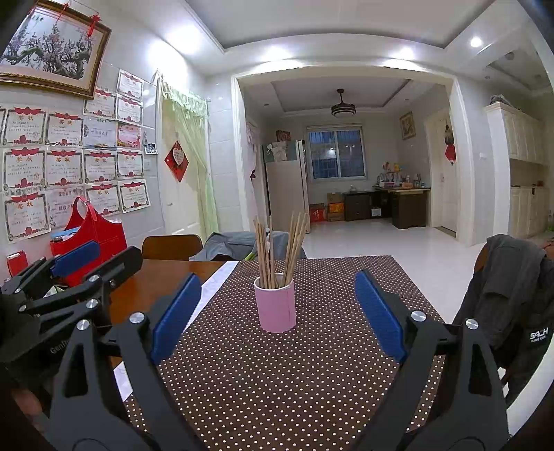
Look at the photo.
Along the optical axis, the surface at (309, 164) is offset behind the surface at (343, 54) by 8.6 ft.
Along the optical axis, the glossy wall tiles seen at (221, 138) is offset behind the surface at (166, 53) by 3.3 ft.
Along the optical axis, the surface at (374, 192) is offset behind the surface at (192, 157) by 6.5 ft.
